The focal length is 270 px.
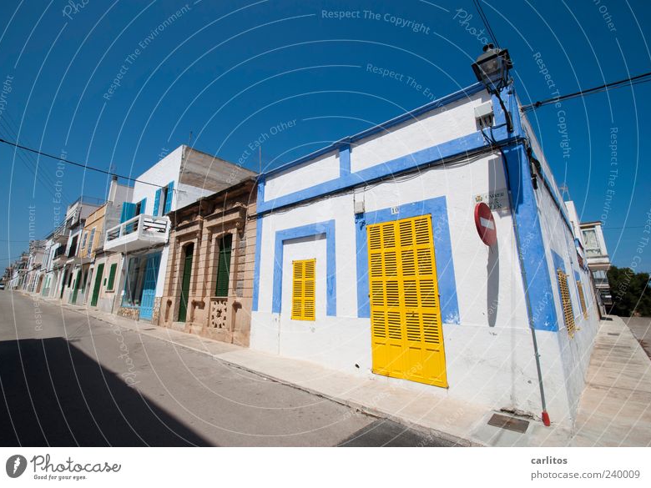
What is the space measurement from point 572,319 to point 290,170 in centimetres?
793

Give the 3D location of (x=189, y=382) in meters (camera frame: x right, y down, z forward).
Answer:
(-2.74, 2.80, 5.42)

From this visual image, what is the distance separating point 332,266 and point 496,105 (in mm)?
4670

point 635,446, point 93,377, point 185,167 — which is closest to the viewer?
point 635,446

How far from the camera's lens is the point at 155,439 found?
3.18 metres

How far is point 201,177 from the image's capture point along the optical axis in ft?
48.6

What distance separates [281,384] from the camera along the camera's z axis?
552cm

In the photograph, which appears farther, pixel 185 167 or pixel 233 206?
pixel 185 167

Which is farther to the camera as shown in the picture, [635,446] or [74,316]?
[74,316]

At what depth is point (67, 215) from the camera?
30968 millimetres

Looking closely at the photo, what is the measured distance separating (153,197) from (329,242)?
547 inches

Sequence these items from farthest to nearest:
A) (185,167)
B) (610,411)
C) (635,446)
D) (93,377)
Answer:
(185,167) > (93,377) > (610,411) > (635,446)

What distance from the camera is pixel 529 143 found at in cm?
507

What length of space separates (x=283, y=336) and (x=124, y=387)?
3.68 meters

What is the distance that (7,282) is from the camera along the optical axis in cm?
7690

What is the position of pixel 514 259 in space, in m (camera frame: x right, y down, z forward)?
(3.08, 0.25, 4.44)

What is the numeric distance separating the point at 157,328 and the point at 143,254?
5.39m

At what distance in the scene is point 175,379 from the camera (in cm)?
557

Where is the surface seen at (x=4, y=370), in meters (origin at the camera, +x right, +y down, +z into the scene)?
(-6.49, 2.57, 5.39)

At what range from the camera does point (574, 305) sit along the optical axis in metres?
6.95

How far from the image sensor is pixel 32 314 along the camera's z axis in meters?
16.3

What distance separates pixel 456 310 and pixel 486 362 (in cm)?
90

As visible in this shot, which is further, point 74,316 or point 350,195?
point 74,316
